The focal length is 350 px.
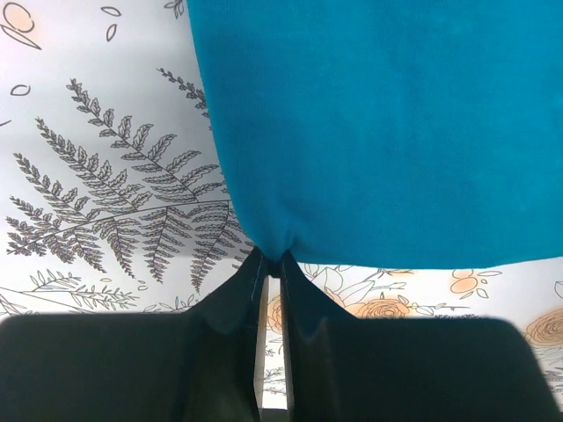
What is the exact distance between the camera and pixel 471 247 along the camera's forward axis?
0.473 feet

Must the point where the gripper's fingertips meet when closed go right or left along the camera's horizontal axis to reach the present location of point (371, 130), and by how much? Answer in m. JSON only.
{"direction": "right", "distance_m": 0.033}

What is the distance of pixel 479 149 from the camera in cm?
11.6

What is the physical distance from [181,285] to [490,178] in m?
0.14

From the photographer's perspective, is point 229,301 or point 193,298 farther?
point 193,298

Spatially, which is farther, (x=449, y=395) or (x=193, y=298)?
(x=193, y=298)

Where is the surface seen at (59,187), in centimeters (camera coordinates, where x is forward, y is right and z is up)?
(12.8, -8.1, 1.0)

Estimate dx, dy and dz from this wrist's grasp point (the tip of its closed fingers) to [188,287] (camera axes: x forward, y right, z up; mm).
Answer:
(15, -40, -17)

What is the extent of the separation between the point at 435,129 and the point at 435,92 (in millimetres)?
12

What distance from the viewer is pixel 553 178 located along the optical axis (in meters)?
0.12

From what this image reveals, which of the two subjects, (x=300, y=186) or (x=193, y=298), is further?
(x=193, y=298)

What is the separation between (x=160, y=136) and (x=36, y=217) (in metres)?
0.07

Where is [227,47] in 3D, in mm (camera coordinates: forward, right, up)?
(98, -13, 48)

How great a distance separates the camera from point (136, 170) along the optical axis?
0.12m

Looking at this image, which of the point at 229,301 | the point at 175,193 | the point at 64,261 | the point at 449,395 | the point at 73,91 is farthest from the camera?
the point at 64,261

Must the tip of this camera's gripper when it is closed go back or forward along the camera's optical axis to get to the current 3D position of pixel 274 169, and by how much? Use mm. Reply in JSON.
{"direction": "back", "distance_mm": 29}

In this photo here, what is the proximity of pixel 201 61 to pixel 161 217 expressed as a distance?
0.210 ft

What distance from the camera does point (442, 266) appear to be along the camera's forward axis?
0.499 feet

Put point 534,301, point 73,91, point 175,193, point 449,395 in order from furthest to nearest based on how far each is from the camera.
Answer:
point 534,301, point 175,193, point 73,91, point 449,395

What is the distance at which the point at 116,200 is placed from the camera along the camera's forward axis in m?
0.13

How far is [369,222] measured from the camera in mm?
134

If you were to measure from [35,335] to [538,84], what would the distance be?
13.5 centimetres

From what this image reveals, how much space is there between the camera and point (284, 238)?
13.8 centimetres

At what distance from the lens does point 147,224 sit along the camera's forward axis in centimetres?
14.0

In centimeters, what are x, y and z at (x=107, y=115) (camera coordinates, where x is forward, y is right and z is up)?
(11.1, -5.4, 3.2)

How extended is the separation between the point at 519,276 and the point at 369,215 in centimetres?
9.2

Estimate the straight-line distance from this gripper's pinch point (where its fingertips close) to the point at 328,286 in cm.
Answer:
3.6
